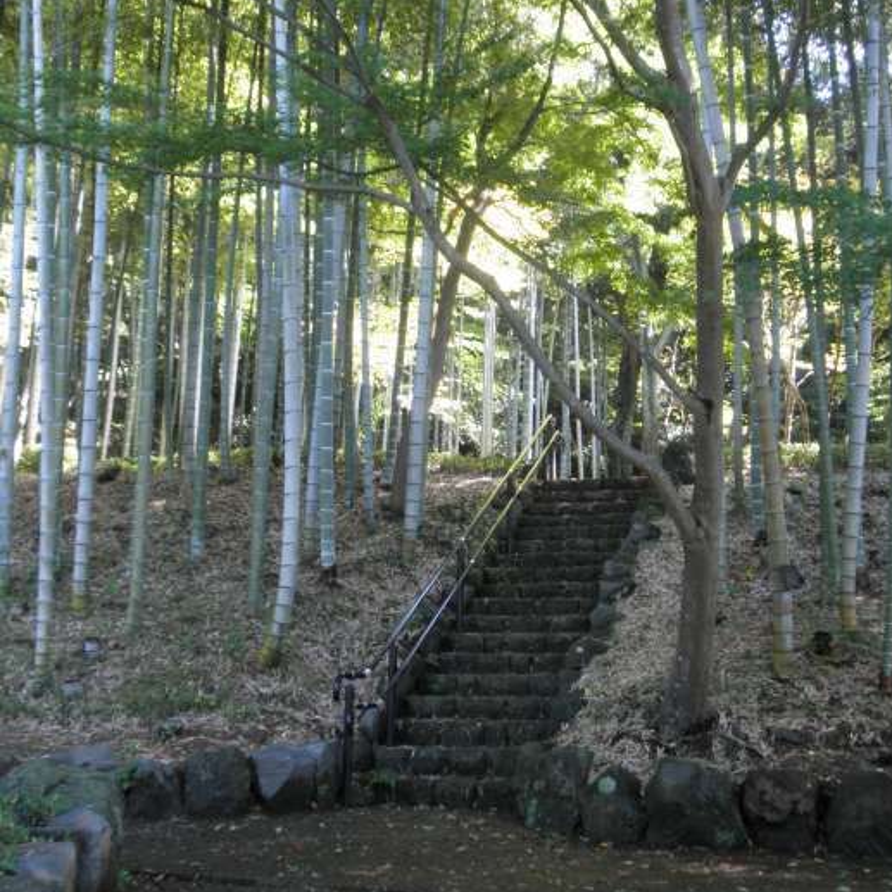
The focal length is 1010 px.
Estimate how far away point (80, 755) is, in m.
4.855
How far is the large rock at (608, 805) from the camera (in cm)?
445.7
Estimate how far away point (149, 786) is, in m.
4.812
